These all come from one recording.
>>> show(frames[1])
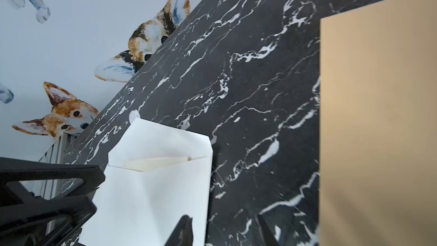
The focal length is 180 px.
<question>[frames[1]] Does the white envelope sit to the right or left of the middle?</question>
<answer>left</answer>
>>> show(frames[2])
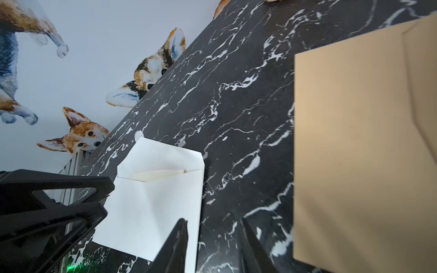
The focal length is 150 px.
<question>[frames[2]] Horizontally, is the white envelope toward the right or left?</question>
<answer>left</answer>
